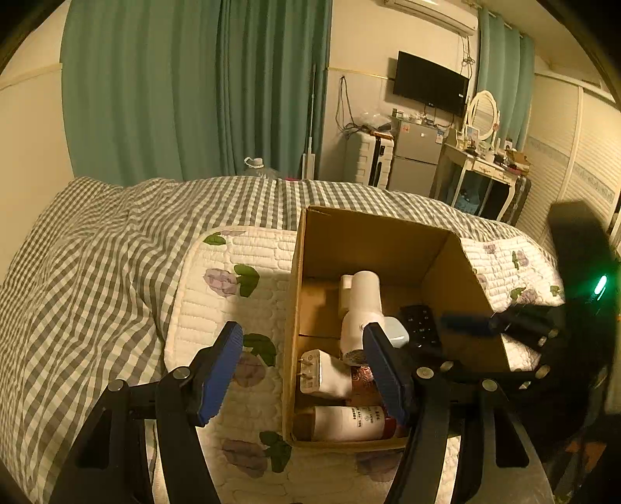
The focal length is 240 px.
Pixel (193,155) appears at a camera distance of 142.0 centimeters.
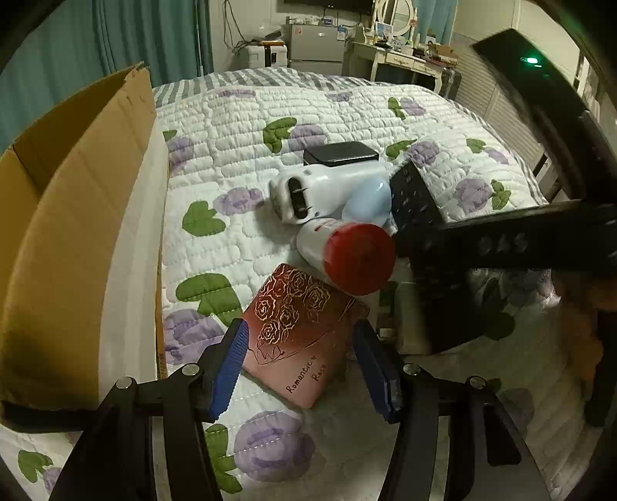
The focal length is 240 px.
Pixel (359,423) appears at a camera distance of 10.9 centimeters.
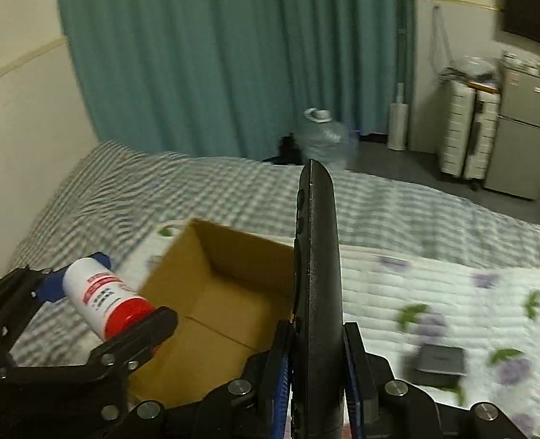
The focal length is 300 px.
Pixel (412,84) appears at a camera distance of 172.1 centimeters.
